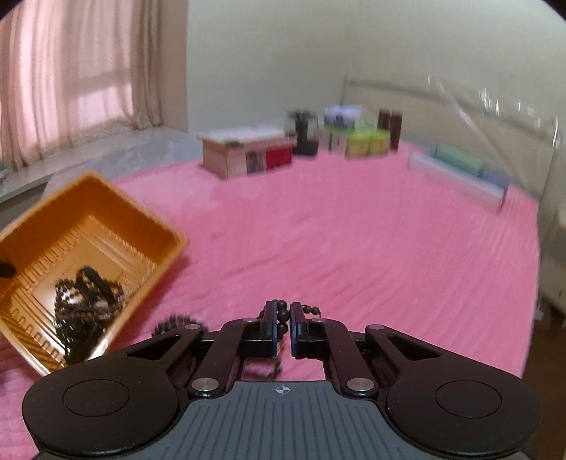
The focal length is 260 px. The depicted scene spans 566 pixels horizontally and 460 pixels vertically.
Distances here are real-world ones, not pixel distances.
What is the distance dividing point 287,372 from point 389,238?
0.320 metres

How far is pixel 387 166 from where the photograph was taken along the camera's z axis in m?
0.827

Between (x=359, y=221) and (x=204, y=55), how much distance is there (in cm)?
128.8

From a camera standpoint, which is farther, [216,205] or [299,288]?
[216,205]

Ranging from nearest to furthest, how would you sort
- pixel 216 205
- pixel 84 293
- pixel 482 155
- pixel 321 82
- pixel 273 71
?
1. pixel 84 293
2. pixel 216 205
3. pixel 482 155
4. pixel 273 71
5. pixel 321 82

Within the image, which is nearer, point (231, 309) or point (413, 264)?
point (231, 309)

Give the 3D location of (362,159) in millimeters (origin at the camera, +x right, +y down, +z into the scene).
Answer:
(285, -306, 877)

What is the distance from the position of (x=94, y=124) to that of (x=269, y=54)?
4.447ft

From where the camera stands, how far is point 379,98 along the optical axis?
1628 mm

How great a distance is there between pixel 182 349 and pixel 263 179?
61.7 cm

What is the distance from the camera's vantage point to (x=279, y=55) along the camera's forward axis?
135.8 cm

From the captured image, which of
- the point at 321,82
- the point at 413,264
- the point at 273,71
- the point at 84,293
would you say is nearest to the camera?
the point at 84,293

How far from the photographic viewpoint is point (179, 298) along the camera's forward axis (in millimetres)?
313

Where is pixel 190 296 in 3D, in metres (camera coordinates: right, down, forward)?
(-0.117, 0.065, 0.318)

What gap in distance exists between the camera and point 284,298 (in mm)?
326

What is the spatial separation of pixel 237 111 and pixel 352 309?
1425 millimetres

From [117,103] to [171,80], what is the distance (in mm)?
569

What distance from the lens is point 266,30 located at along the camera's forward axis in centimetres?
121.1

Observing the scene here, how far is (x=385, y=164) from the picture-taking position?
84.6 cm

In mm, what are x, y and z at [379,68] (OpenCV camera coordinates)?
(714, -1296, 1531)

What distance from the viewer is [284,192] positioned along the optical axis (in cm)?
59.3

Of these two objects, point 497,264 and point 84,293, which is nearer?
point 84,293

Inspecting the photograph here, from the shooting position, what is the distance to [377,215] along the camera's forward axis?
522 mm
